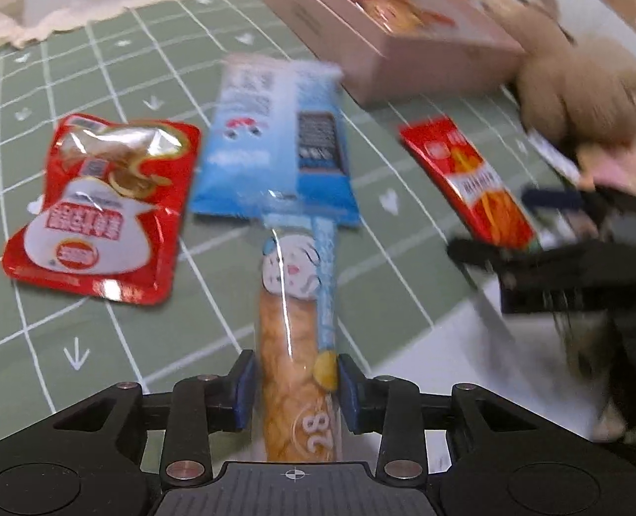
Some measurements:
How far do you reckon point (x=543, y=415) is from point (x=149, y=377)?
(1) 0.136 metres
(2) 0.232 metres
(2) 0.232 metres
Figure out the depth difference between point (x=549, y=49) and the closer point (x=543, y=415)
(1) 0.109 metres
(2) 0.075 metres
(1) 0.109 metres
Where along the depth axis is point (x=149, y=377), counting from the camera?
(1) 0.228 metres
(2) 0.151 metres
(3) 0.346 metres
(2) 0.151 metres
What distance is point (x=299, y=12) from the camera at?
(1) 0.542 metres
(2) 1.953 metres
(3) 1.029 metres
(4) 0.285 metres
(4) 0.285 metres
